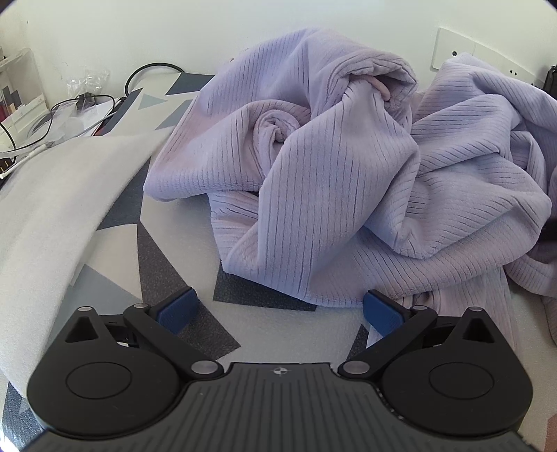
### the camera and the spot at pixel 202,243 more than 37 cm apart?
no

